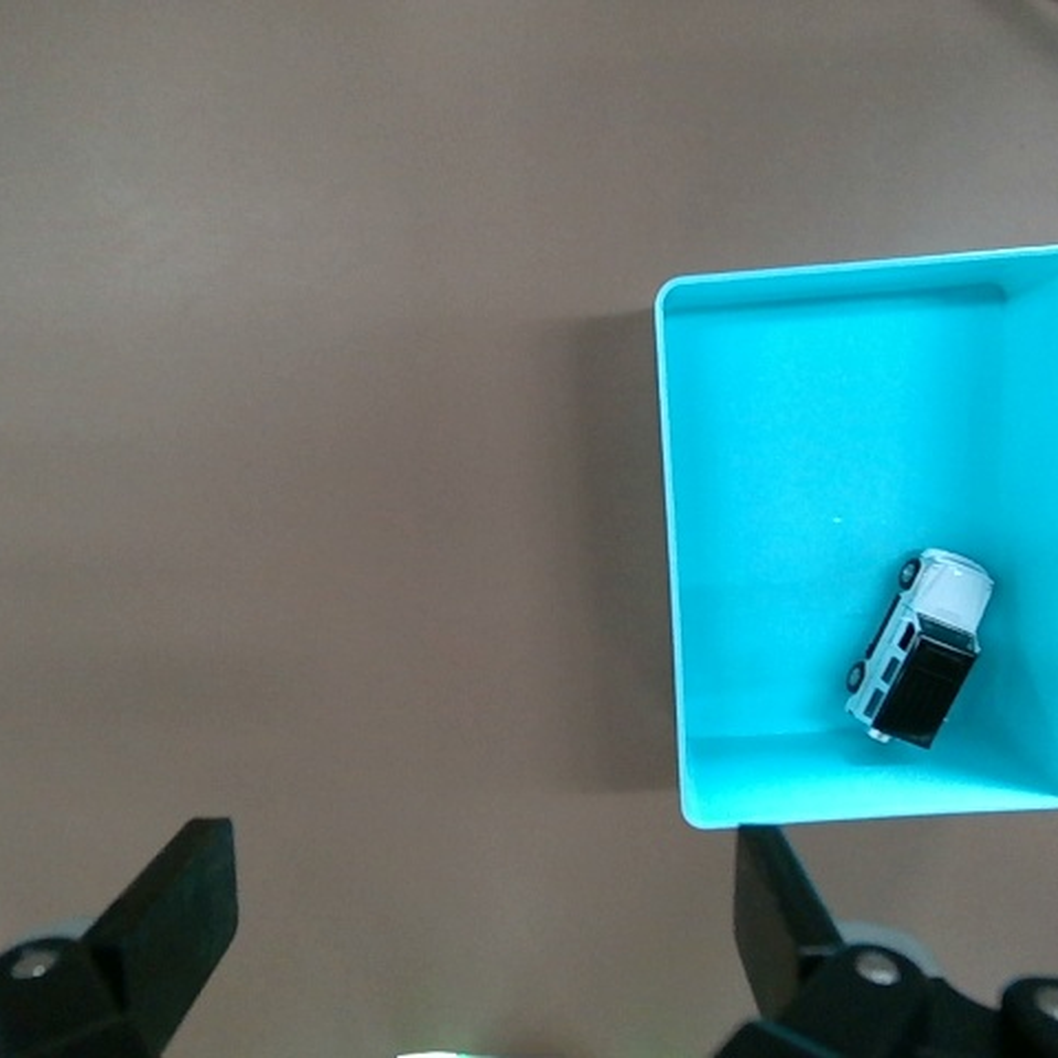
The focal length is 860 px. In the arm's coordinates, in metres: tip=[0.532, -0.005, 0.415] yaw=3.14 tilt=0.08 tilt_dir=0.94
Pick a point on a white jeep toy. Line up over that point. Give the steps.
White jeep toy: pixel (922, 646)
Where the gripper would land: (556, 508)
Error right in the picture ≈ 0.229 m
Error up in the picture ≈ -0.081 m
Picture right, in the arm's axes = (cos(yaw), sin(yaw)) = (cos(3.14), sin(3.14)) = (-1.000, 0.002)
Picture up, in the arm's axes = (-sin(yaw), cos(yaw)) = (-0.002, -1.000)
Move = error right × picture right + error up × picture up = 0.229 × (-1.000, 0.002) + (-0.081) × (-0.002, -1.000) = (-0.229, 0.081) m
New position = tip + move = (0.532, -0.005) + (-0.229, 0.081) = (0.303, 0.076) m
Length of the move = √((-0.229)² + 0.081²) = 0.243 m
Lined up to begin with (within 0.02 m)? 0.243 ≥ 0.02, so no
